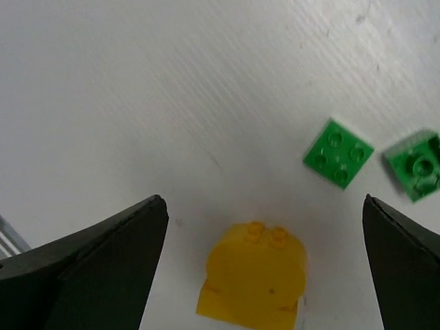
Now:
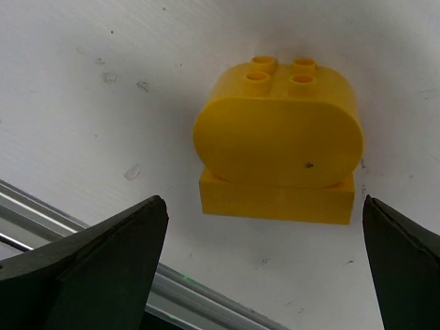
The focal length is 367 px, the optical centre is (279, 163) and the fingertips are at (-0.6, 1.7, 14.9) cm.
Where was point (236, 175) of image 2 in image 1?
[225, 289]
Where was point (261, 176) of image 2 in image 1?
[241, 293]
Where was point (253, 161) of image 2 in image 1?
[238, 282]
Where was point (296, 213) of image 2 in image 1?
[257, 324]
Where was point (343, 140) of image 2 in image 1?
[294, 279]
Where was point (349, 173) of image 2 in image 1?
[295, 301]
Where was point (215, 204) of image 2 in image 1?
[205, 308]
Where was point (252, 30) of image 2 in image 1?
[254, 206]
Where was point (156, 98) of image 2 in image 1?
[185, 231]
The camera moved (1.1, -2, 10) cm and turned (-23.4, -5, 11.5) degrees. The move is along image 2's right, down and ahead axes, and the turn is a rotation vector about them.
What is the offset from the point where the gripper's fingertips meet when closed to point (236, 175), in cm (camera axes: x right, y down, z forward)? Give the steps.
Match in image 1: (225, 289)
Lens distortion: small
With the camera's turn undone = (225, 289) rotated by (23.4, 5, -11.5) degrees = (270, 139)
Disparity in y = 139 − 175 = -36 px
Pixels from centre = 139 − 163 = -24 px
Depth = (focal length × move down − pixels from centre × move ahead) / disparity = (367 × (-2) − (-24) × 10) / (-36) = (-734 − (-240)) / (-36) = -494 / (-36) = 13.7 cm
Right of the camera = (x − centre x) × depth / focal length = (236 − 279) × 13.7 / 367 = -1.6 cm
Down from the camera = (y − centre y) × depth / focal length = (175 − 163) × 13.7 / 367 = 0.4 cm
From the fingertips = (right, down, depth) − fingertips = (-1.6, 0.4, 13.7) − (-0.6, 1.7, 14.9) = (-1.0, -1.3, -1.2) cm
Between the fingers? maybe
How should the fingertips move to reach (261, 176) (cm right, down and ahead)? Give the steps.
Match in image 1: (241, 293)
Lens distortion: small
With the camera's turn undone = (241, 293) rotated by (23.4, 5, -11.5) degrees = (285, 140)
Disparity in y = 140 − 176 = -36 px
Pixels from centre = 140 − 163 = -23 px
Depth = (focal length × move down − pixels from centre × move ahead) / disparity = (367 × (-2) − (-23) × 10) / (-36) = (-734 − (-230)) / (-36) = -504 / (-36) = 14.0 cm
Right of the camera = (x − centre x) × depth / focal length = (261 − 279) × 14.0 / 367 = -0.7 cm
Down from the camera = (y − centre y) × depth / focal length = (176 − 163) × 14.0 / 367 = 0.5 cm
From the fingertips = (right, down, depth) − fingertips = (-0.7, 0.5, 14.0) − (-0.6, 1.7, 14.9) = (-0.1, -1.2, -0.9) cm
Between the fingers? maybe
